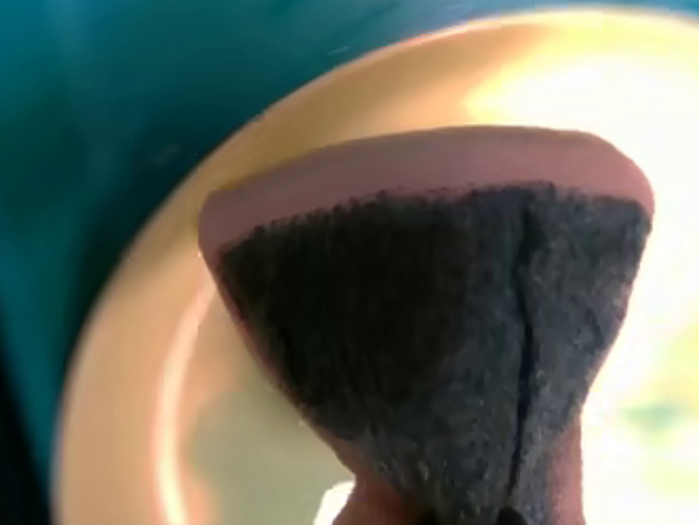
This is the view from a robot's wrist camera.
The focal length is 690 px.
**Question:** Say the depth of pixel x=504, y=22. Tell me briefly.
**Answer:** 0.127 metres from the camera.

**Question:** From where this photo was taken, how far away is the sponge seen at x=428, y=321? Tell me briefly.
**Answer:** Roughly 0.089 metres from the viewpoint.

**Question:** Hey, which is nearer the camera, pixel x=78, y=182 or pixel x=487, y=308? Tell me briefly.
**Answer:** Pixel x=487, y=308 is closest.

**Question:** Need the closer of pixel x=308, y=483 and pixel x=295, y=243 to the camera. Tell me briefly.
**Answer:** The nearer one is pixel x=295, y=243.

**Question:** Checking: how far is pixel x=89, y=285 from my camera right now? Tell me briefly.
**Answer:** Somewhere near 0.139 metres.

